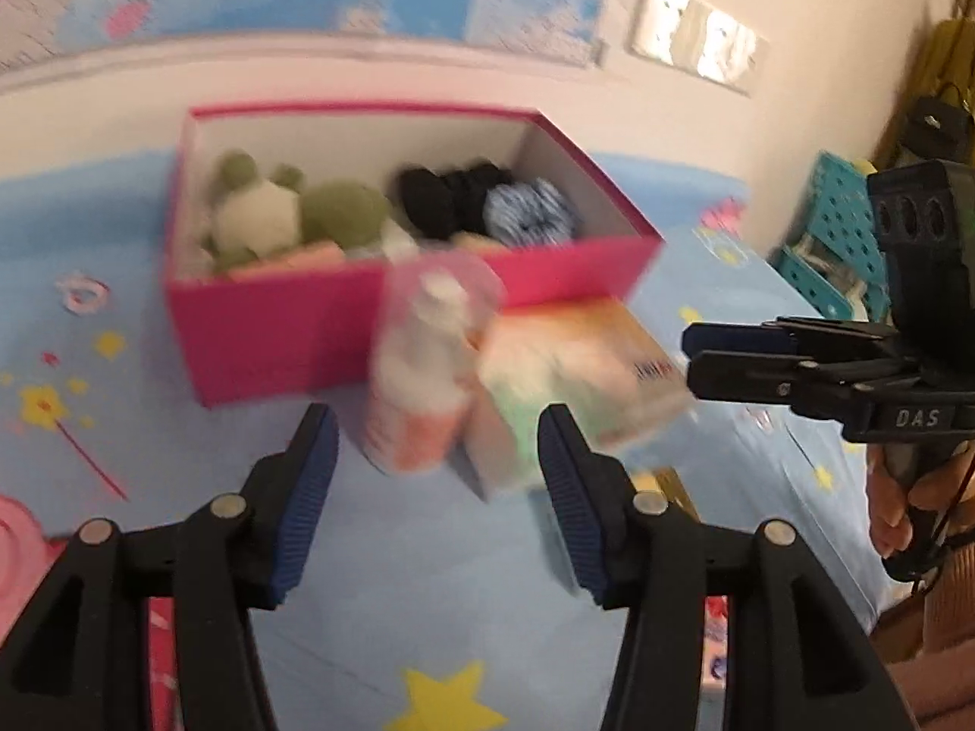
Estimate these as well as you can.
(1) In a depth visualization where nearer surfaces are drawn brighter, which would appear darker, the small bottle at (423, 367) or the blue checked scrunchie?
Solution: the blue checked scrunchie
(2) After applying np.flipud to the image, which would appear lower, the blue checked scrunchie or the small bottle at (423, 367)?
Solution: the blue checked scrunchie
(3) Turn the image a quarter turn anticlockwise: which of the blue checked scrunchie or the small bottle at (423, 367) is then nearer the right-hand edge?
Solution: the small bottle
